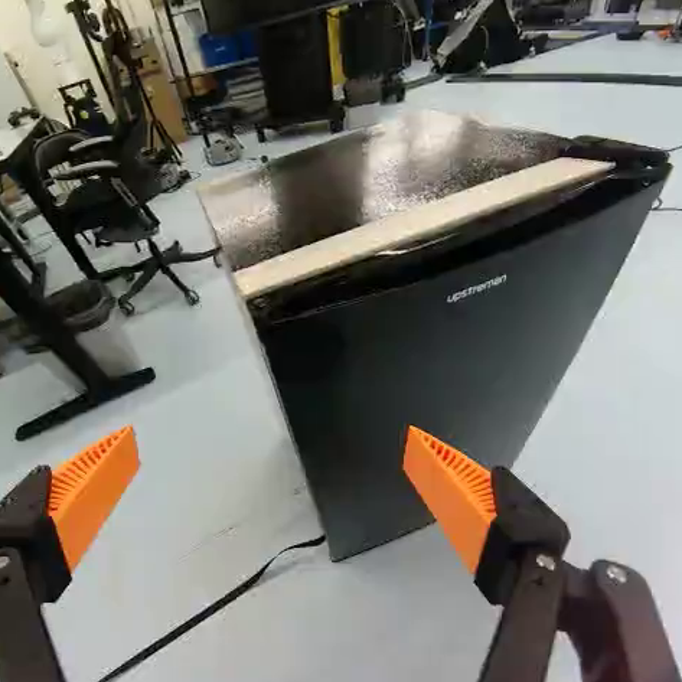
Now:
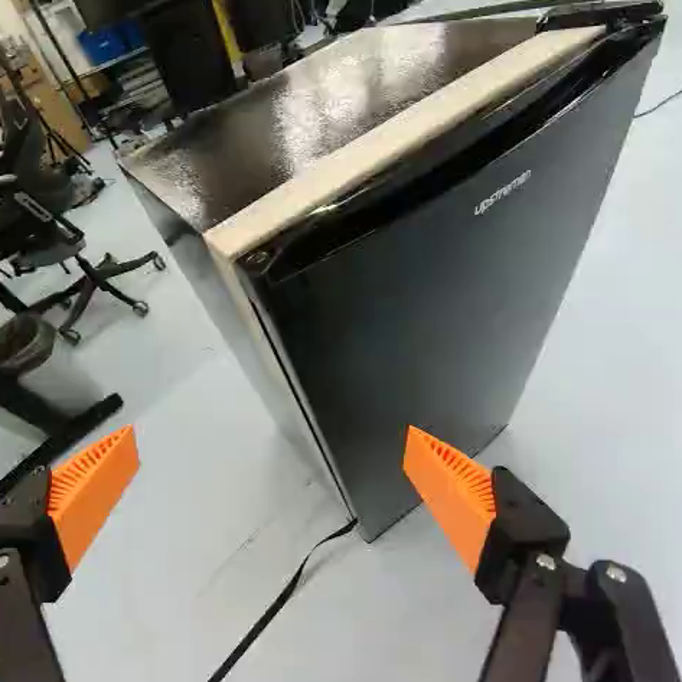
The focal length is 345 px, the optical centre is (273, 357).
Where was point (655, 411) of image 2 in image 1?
[651, 518]
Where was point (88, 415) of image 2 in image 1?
[123, 381]
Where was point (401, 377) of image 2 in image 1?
[375, 415]
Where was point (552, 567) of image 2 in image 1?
on the gripper
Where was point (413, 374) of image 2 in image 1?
[387, 415]
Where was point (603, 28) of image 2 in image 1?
[612, 165]
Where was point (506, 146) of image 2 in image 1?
[485, 254]
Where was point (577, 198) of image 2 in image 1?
[568, 301]
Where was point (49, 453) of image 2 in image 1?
[84, 406]
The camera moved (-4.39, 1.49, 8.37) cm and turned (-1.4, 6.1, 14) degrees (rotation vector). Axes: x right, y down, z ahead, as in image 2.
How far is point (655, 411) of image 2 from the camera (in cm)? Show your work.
Same point in image 1: (651, 518)
Lens distortion: too large to triangulate
Estimated depth: about 78.8 cm
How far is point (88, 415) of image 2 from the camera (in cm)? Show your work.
Same point in image 1: (123, 381)
Lens distortion: small
With the camera's turn undone = (123, 381) rotated by (1.4, -6.1, -14) degrees = (88, 416)
Parallax in y = 416 - 415 = 1 px, too small to triangulate
Estimated depth: about 124.7 cm
